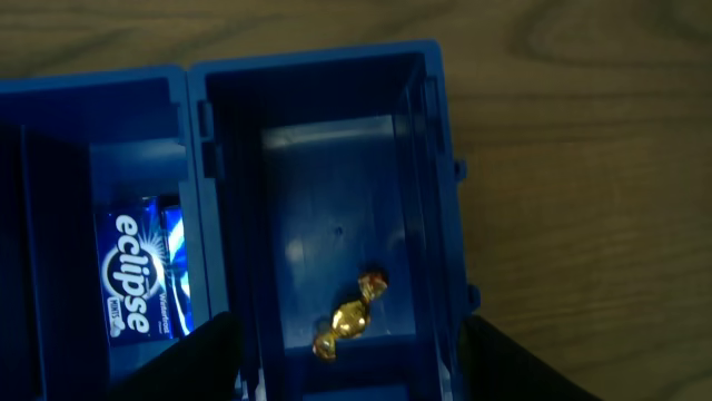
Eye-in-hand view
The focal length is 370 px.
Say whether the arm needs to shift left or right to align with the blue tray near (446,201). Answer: right
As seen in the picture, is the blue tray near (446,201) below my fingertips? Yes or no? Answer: No.
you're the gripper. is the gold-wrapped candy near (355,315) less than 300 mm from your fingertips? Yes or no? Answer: Yes.
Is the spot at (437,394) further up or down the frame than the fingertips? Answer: Down.
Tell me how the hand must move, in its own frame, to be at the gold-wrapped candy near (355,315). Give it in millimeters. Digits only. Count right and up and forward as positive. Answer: -1, -83, 82
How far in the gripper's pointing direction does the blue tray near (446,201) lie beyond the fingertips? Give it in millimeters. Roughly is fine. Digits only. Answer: 54
